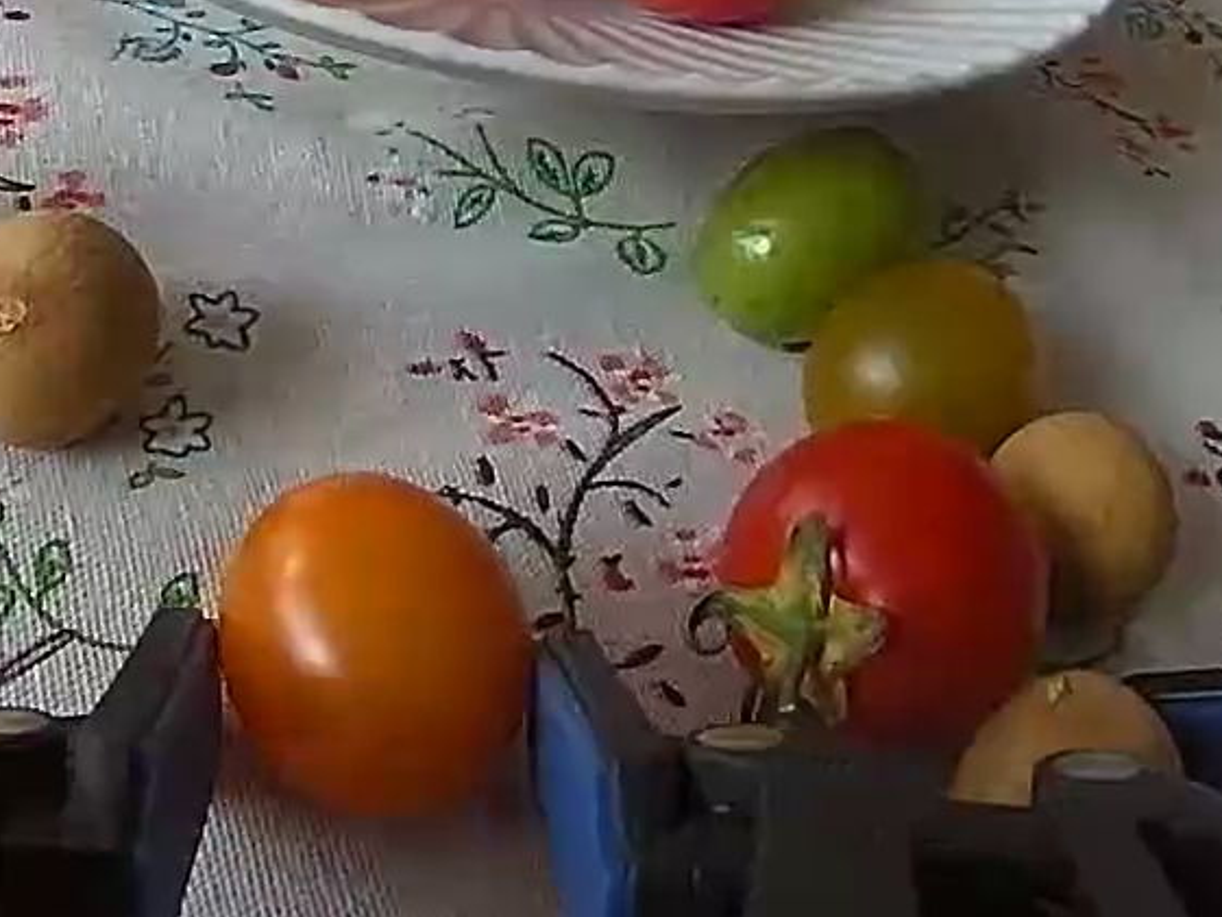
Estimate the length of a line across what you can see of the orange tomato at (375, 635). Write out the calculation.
Physical span ≈ 3.3 cm
Endpoints: (375, 473), (375, 820)
Span in pixels = 820 − 473 = 347 px
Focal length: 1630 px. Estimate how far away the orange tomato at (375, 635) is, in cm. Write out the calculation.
Distance = focal length × physical span ÷ span in pixels = 1630 × 3.3 ÷ 347 = 15.5 cm
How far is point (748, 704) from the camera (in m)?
0.171
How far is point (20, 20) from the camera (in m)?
0.240
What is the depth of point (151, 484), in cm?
18.5
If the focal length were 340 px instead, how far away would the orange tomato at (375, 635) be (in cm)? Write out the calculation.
Distance = focal length × physical span ÷ span in pixels = 340 × 3.3 ÷ 347 = 3.2 cm
